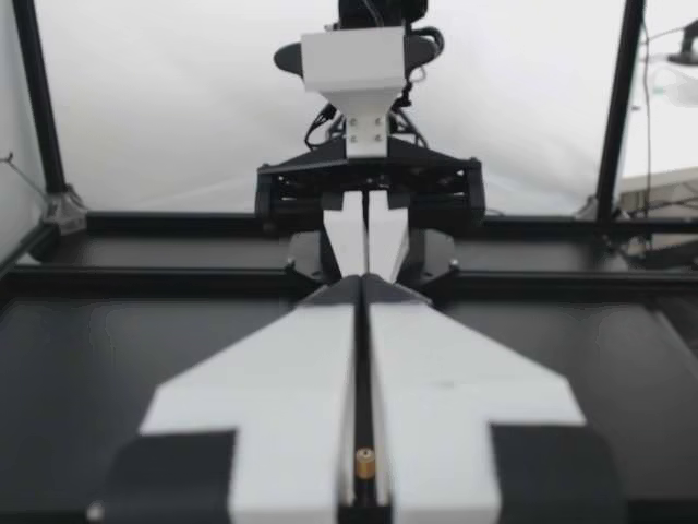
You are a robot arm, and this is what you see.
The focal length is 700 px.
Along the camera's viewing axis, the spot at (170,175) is 97.5 centimetres out.
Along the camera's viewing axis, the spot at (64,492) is 50.5 centimetres out.
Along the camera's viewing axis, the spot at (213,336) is 68.8 centimetres out.
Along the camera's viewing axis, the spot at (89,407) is 59.1 centimetres out.
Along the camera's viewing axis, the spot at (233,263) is 83.8 centimetres out.
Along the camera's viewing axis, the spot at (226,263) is 83.8 centimetres out.
